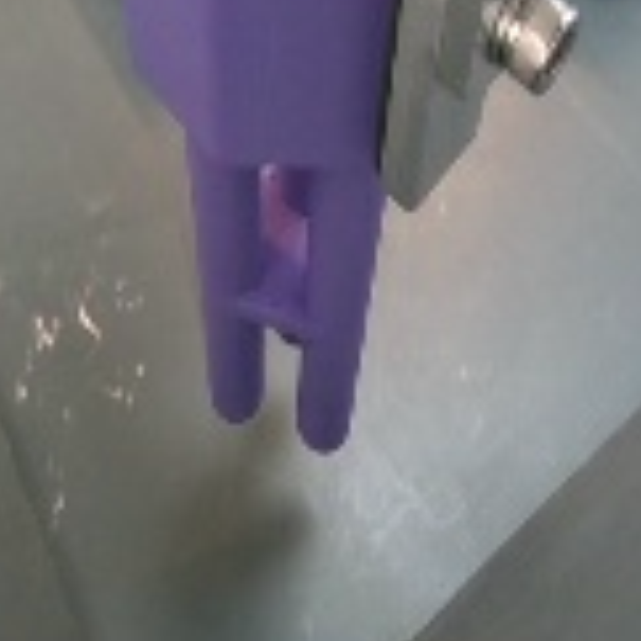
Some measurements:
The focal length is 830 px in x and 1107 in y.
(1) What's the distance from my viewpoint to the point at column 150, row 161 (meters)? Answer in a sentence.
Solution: The point at column 150, row 161 is at a depth of 0.319 m.
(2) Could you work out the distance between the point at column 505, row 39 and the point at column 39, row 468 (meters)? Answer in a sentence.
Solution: The point at column 505, row 39 and the point at column 39, row 468 sit about 0.209 m from each other.
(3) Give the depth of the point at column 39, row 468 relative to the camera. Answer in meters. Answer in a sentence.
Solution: The picture puts the point at column 39, row 468 at a depth of 0.272 m.
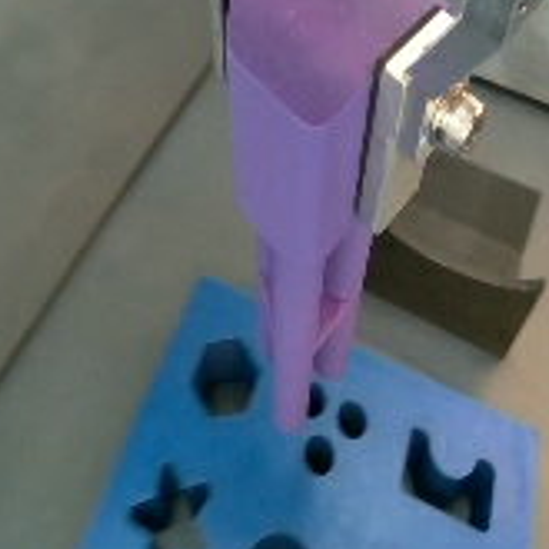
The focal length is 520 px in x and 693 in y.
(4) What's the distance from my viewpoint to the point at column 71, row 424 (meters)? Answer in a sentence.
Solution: The point at column 71, row 424 is at a depth of 0.367 m.
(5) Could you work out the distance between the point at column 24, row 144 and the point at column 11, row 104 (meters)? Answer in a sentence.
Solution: The point at column 24, row 144 and the point at column 11, row 104 sit about 0.024 m from each other.
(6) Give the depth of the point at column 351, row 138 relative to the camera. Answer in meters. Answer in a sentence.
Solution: The picture puts the point at column 351, row 138 at a depth of 0.134 m.
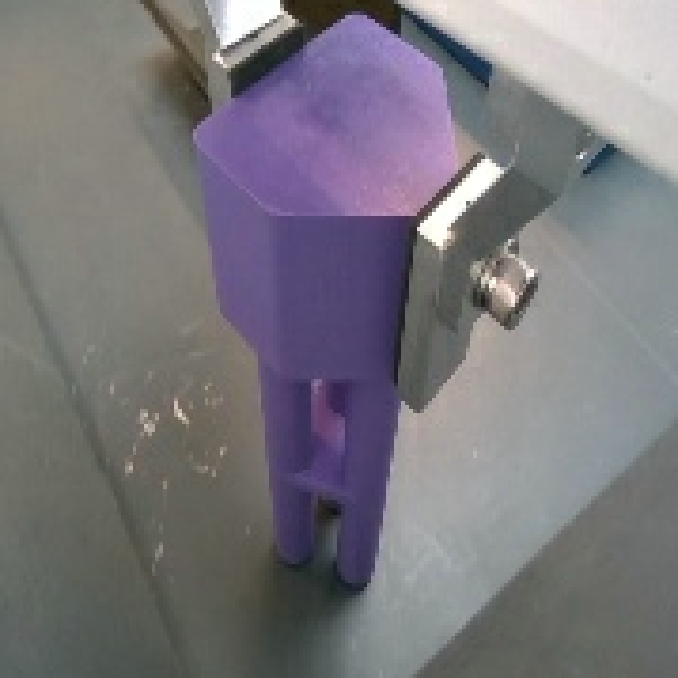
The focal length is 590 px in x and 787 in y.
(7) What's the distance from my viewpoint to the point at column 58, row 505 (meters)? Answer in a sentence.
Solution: The point at column 58, row 505 is at a depth of 0.211 m.
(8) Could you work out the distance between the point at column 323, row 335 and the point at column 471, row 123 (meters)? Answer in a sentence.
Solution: The point at column 323, row 335 and the point at column 471, row 123 sit about 0.272 m from each other.
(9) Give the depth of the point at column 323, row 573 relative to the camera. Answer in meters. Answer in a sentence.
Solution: The picture puts the point at column 323, row 573 at a depth of 0.236 m.
